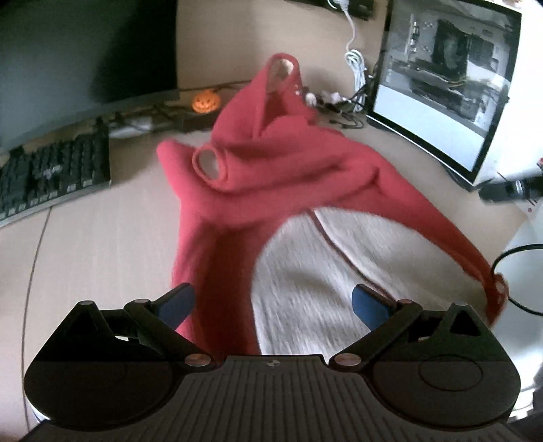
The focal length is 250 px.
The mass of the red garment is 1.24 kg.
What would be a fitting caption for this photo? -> A red garment with a grey inside lies spread across a desk in front of a robot gripper.
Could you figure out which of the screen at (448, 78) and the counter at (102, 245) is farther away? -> The screen
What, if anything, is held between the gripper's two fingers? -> Nothing is held between the gripper's fingers.
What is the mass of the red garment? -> The red garment has a mass of 1.24 kg.
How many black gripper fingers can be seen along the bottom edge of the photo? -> Two black gripper fingers can be seen.
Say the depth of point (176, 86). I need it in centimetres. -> 34.5 centimetres
